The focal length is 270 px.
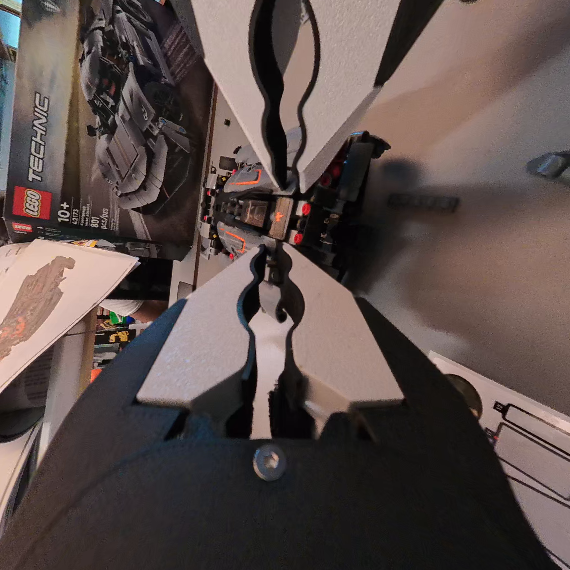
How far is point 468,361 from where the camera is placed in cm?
14.1

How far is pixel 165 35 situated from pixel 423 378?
602 mm

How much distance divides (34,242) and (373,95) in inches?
18.67

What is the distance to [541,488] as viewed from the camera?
118mm

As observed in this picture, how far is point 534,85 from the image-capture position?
0.12 m

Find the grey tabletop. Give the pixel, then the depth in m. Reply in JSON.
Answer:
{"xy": [472, 283], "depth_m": 0.141}

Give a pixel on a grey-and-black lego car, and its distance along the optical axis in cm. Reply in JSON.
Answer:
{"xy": [257, 212], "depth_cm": 16.9}

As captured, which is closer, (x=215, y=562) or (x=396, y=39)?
(x=215, y=562)

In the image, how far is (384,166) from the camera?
184mm

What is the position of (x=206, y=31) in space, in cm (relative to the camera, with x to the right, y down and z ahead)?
(-2.6, -8.2, 8.3)

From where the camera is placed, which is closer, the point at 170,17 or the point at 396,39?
the point at 396,39

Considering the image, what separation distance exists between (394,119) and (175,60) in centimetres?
45.1

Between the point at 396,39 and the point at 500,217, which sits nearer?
the point at 396,39

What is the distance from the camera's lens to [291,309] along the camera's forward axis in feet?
0.35

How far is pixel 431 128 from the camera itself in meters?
0.16

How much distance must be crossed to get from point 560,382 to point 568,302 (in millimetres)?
32

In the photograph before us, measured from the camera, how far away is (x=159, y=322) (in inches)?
3.28

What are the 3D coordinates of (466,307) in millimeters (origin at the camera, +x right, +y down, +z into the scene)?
(91, 11, 142)

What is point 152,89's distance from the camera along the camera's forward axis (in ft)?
1.37
